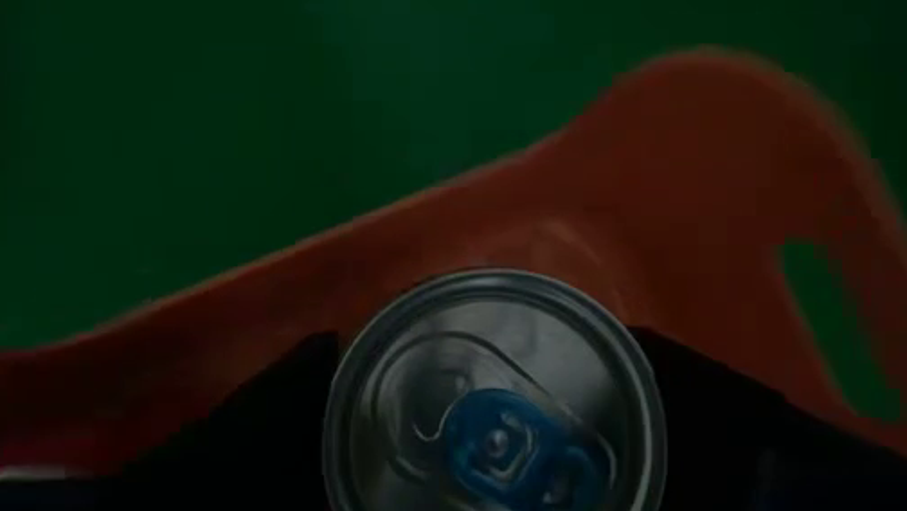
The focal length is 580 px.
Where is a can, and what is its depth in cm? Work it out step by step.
Position in the image: (495, 429)
Edge pixels: (324, 421), (663, 421)
Apparent size = 663 - 324 = 339 px
Real size ≈ 4.9 cm
Depth = focal length × real size / apparent size = 580 × 4.9 / 339 = 8.4 cm
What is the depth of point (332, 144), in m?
0.256
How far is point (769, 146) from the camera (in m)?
0.170
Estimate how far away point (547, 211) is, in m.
0.239
